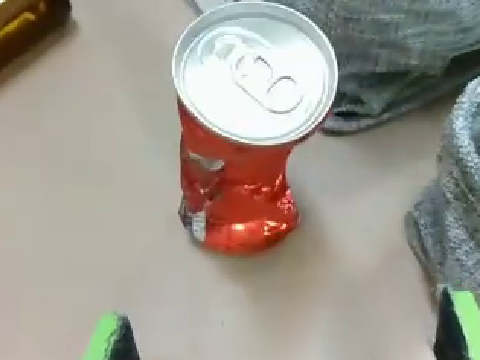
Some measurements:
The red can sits 160 millimeters from the camera.
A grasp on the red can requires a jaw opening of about 43 millimeters.
